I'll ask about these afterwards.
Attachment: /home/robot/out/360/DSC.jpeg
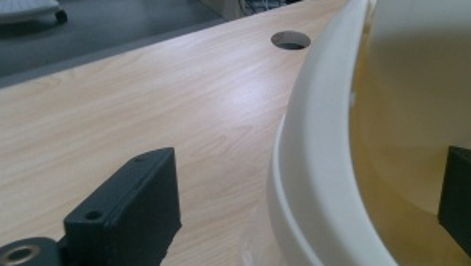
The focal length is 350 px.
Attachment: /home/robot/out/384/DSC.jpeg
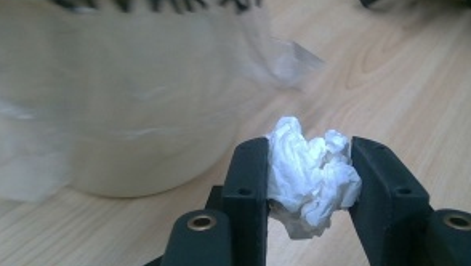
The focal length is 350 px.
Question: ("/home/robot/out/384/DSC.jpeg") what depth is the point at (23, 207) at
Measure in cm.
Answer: 20.1 cm

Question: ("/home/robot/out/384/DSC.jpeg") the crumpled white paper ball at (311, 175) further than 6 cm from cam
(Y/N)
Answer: Y

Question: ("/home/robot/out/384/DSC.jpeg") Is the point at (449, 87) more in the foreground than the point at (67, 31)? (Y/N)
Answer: N

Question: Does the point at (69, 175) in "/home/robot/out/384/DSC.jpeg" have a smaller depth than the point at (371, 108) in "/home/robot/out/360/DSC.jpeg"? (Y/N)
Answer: N

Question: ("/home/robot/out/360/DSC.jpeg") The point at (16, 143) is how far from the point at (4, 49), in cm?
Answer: 159.3 cm

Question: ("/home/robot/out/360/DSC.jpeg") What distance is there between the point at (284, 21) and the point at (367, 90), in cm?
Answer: 41.3 cm

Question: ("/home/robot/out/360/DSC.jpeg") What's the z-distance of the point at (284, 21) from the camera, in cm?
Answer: 47.2 cm

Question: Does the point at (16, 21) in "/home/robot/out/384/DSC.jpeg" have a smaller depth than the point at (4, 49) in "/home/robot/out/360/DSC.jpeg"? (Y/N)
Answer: Y

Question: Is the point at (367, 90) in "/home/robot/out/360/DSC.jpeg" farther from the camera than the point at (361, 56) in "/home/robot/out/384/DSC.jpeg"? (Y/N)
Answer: N

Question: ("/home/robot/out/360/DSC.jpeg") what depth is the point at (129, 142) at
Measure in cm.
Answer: 30.3 cm

